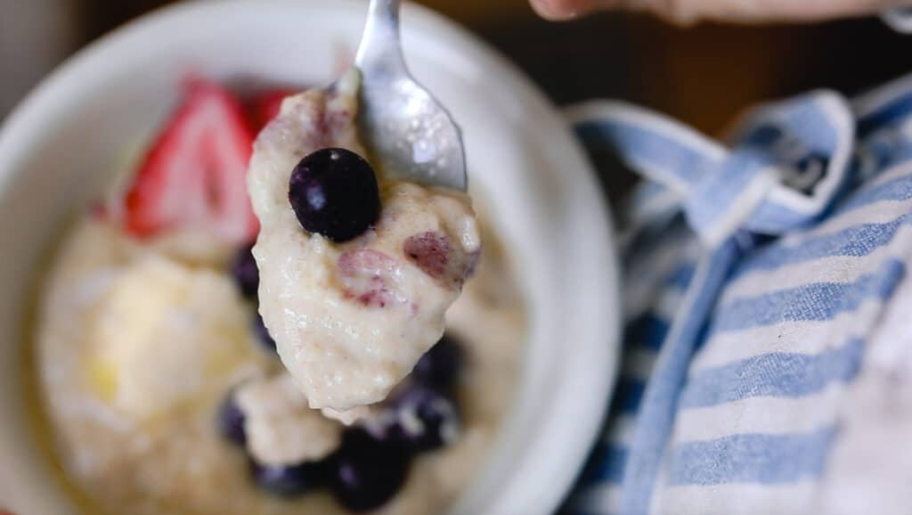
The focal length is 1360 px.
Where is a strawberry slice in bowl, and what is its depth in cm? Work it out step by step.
Pixel: (196, 170)
Edges: (176, 228), (223, 87)
Size in the image = √((223 − 176)² + (228 − 87)²) = 149 px
Physical size ≈ 2.9 cm
Distance = focal length × physical size ÷ size in the image = 1360 × 2.9 ÷ 149 = 26.5 cm
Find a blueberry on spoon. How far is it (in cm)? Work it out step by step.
Pixel: (335, 193)
Edges: (302, 159), (367, 229)
Size in the image = √((367 − 302)² + (229 − 159)²) = 96 px
Physical size ≈ 1.3 cm
Distance = focal length × physical size ÷ size in the image = 1360 × 1.3 ÷ 96 = 18.4 cm
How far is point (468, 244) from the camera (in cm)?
20.1
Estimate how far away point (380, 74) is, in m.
0.221
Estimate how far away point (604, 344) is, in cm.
23.9
